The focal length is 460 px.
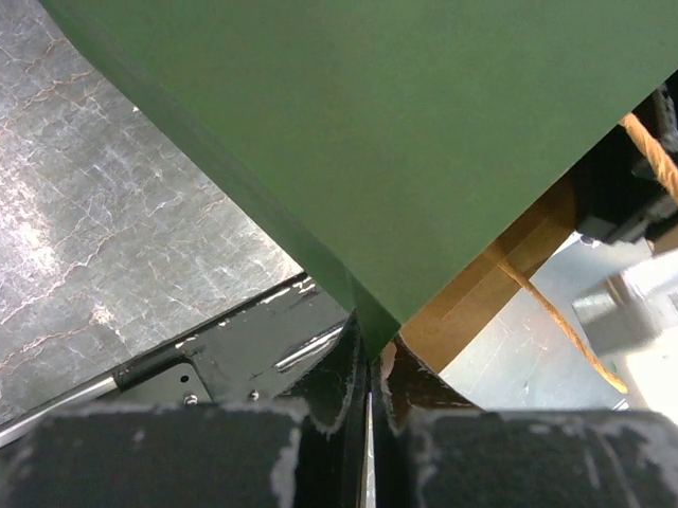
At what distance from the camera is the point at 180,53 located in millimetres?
101

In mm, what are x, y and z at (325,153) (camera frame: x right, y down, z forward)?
(-3, -21, 95)

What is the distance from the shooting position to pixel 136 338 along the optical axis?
0.348 metres

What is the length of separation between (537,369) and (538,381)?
0.024 meters

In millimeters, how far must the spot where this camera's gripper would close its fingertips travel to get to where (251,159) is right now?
70

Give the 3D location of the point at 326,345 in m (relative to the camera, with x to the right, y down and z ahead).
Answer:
(-0.010, 0.084, 0.423)

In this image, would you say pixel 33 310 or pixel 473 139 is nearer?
pixel 473 139

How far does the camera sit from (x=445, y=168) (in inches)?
3.65

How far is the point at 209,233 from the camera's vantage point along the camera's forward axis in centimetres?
35.0

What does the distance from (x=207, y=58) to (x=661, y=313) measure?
0.139 m

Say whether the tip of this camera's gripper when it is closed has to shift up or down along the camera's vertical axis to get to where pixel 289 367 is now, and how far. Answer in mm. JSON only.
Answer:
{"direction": "down", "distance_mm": 82}

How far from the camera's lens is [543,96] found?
0.096m

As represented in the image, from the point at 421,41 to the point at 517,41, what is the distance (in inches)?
0.85

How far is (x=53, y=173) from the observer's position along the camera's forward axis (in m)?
0.294

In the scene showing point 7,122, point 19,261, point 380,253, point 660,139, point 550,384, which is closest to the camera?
point 380,253

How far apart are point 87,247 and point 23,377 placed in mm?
98

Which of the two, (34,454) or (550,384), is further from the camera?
(550,384)

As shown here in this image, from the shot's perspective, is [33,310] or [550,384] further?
[550,384]

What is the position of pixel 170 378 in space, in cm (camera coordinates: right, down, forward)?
(-12.9, 9.6, 36.1)

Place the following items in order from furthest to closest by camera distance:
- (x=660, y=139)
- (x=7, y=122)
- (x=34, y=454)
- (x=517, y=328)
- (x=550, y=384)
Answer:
1. (x=550, y=384)
2. (x=517, y=328)
3. (x=7, y=122)
4. (x=660, y=139)
5. (x=34, y=454)

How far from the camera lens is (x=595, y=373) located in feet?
2.281

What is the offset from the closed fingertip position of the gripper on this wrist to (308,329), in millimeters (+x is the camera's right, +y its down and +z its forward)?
(-36, 49, 265)

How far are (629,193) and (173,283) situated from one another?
11.76 inches

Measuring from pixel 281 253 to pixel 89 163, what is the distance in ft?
0.485

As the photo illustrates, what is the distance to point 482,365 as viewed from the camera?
547 mm

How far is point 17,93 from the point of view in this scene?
0.275m

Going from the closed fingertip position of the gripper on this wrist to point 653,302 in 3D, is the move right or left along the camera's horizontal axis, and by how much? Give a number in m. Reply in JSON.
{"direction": "right", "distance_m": 0.083}
